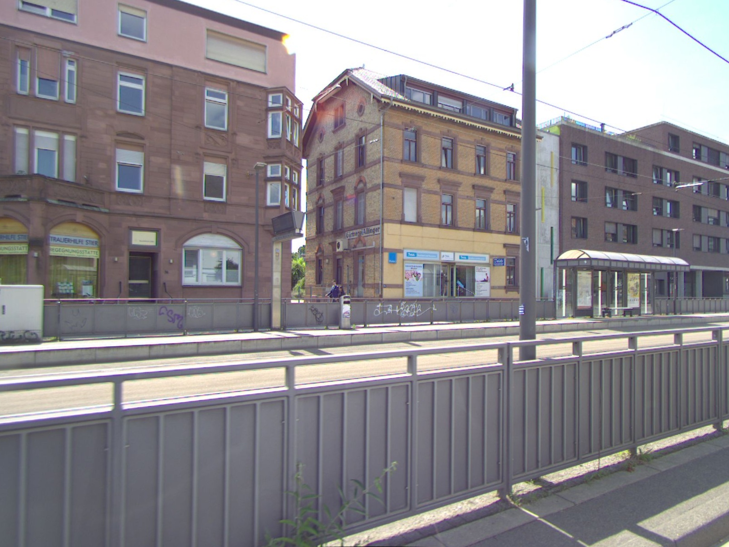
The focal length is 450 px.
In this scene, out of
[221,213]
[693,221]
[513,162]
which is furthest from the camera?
[693,221]

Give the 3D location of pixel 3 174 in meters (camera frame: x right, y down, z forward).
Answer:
(-13.85, -3.65, 17.59)

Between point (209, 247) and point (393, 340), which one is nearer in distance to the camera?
point (393, 340)

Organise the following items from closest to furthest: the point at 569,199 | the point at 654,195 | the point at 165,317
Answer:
the point at 165,317, the point at 569,199, the point at 654,195

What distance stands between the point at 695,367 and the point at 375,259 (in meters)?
23.9

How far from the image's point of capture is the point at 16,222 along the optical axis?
17.8m

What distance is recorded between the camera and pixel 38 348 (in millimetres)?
8827

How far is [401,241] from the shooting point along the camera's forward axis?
2781cm

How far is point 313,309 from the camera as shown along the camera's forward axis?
14367mm

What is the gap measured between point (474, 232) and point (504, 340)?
767 inches

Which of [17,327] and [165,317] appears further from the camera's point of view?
[165,317]

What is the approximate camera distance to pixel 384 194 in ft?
89.4

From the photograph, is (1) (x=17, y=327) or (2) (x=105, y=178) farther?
(2) (x=105, y=178)

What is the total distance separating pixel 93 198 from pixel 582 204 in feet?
113

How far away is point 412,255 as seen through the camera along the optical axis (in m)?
28.1

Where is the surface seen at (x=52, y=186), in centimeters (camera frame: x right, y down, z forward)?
(-1230, -329, 1799)

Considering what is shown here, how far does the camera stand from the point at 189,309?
41.0ft

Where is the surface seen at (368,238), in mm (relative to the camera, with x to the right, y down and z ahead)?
(253, -2111, 28497)

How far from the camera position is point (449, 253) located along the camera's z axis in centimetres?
2976

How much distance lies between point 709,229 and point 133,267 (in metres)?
55.4

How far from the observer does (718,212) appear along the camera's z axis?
4927cm

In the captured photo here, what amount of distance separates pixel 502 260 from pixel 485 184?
207 inches

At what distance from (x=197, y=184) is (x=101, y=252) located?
5.09 metres
